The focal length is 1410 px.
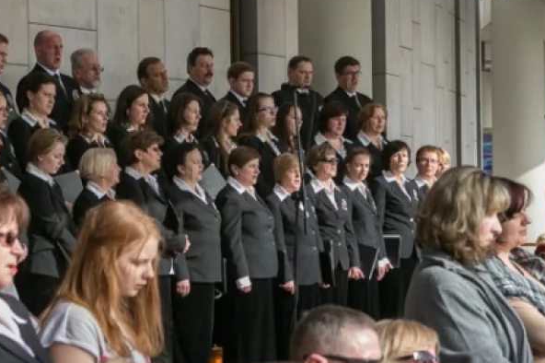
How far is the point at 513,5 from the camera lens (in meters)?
18.3

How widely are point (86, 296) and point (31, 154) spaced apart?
4.68m

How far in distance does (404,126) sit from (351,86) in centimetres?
548

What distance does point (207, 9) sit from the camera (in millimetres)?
13672

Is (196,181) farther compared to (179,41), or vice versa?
(179,41)

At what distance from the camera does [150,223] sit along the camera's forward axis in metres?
4.14

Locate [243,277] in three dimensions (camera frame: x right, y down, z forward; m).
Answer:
(-0.20, 0.68, 9.90)

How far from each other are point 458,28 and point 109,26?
9915 mm

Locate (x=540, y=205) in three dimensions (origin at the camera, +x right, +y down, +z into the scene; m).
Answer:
(3.45, 0.31, 18.19)

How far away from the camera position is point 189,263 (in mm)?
9513

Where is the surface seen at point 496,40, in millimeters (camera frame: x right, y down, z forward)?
(2956, -1864, 18655)

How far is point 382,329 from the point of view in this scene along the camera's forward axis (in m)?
3.92

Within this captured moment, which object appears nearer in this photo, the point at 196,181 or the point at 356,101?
the point at 196,181

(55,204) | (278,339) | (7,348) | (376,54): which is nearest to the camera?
(7,348)

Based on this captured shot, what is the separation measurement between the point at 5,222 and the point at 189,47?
9857 millimetres

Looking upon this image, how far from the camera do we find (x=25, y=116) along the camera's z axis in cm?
954

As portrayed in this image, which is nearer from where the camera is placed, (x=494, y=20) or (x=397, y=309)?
(x=397, y=309)

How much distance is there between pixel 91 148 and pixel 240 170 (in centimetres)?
147

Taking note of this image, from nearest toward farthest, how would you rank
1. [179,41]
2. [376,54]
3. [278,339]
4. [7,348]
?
[7,348]
[278,339]
[179,41]
[376,54]

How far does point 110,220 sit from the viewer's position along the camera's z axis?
13.3 feet

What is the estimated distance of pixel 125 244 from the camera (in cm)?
404

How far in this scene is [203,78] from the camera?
11.4 m

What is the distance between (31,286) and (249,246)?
78.5 inches
